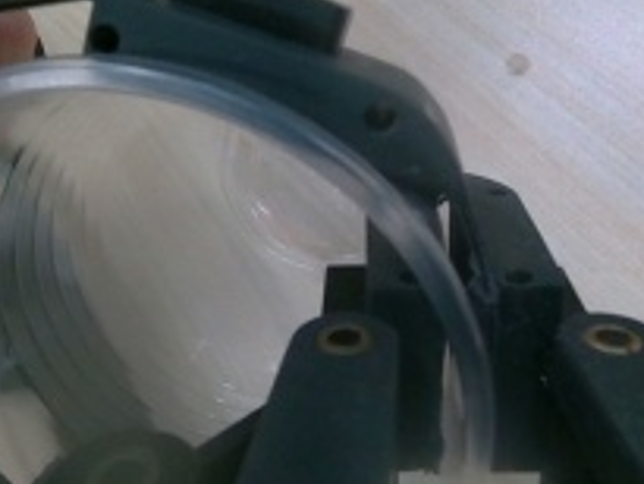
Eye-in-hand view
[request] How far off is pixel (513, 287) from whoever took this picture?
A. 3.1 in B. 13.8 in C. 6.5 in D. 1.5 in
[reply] A.
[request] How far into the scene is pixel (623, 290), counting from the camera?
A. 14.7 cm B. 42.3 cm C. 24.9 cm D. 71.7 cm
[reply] A.
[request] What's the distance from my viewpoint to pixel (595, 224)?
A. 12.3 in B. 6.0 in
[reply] B.
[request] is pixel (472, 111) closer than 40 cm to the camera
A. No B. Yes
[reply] B.
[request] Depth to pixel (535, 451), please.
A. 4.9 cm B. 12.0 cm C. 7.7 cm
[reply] C.
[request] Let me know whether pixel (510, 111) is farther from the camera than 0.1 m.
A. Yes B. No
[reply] A.
